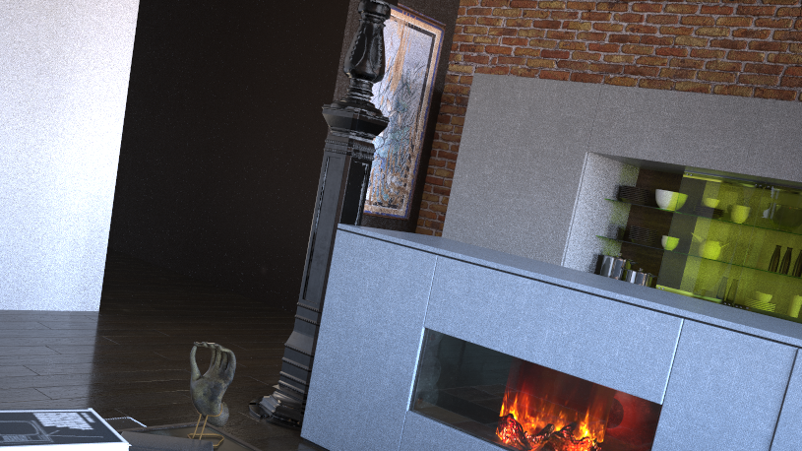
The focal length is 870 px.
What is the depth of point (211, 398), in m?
1.820
